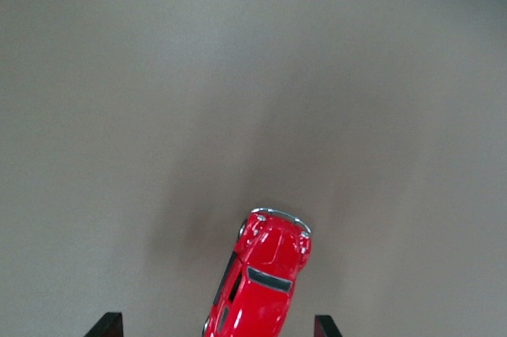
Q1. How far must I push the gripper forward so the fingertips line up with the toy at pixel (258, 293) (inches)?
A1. ~0.9 in

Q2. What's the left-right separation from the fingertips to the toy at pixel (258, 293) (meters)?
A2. 0.020 m right

